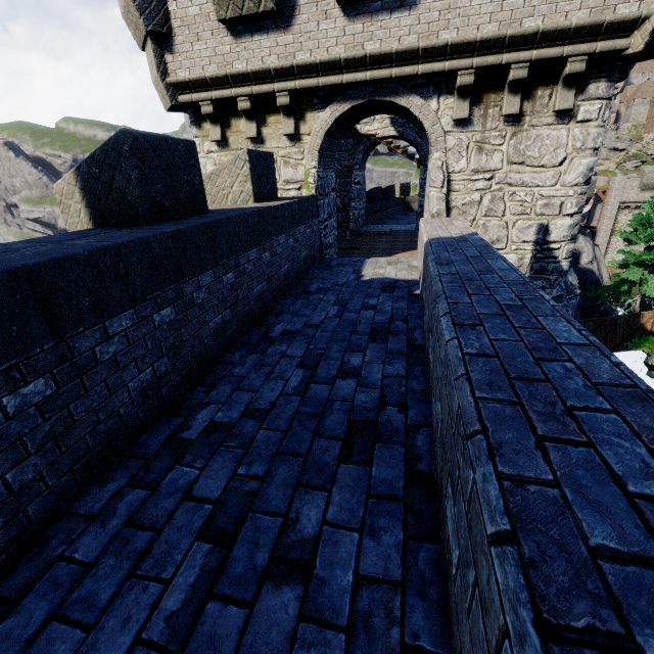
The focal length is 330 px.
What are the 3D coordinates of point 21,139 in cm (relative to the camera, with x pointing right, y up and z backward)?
(-6780, 4168, -7269)

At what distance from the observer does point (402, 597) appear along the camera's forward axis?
5.88ft

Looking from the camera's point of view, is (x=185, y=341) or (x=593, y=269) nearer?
(x=185, y=341)

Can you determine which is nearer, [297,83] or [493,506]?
[493,506]

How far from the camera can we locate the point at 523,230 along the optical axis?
26.1 feet

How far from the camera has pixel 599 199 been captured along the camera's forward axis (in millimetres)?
39156

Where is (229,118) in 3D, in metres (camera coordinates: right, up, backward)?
(-2.51, 5.37, -8.40)

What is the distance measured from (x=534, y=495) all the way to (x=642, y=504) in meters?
0.33

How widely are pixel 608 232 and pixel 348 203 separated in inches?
1540

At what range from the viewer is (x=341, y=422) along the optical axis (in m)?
3.05

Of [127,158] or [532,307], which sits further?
[127,158]

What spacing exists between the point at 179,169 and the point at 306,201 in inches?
147

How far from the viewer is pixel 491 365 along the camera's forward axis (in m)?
1.93

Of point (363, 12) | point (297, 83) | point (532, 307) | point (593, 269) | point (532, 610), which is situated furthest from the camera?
point (593, 269)

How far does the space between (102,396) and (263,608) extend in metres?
1.96

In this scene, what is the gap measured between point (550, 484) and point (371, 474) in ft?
5.00

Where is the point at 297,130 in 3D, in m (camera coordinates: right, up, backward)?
(-0.73, 4.91, -8.16)

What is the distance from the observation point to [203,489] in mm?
2475

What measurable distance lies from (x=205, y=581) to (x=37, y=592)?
0.97 metres

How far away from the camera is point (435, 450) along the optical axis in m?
2.54

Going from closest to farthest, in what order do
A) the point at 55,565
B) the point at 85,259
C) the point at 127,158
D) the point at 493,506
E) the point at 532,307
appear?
the point at 493,506, the point at 55,565, the point at 85,259, the point at 532,307, the point at 127,158

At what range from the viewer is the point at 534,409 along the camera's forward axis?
156cm

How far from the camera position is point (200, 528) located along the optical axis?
221 centimetres
